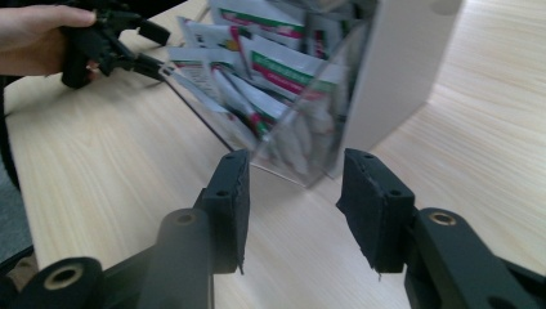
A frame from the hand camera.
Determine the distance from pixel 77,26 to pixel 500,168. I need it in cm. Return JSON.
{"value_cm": 42.0}

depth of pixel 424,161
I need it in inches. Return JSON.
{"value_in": 8.9}

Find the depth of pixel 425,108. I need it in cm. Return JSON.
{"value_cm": 26.0}

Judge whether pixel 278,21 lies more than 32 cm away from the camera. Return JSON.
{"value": false}

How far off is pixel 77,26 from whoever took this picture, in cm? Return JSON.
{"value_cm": 29.9}

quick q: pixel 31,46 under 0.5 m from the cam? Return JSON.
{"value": true}

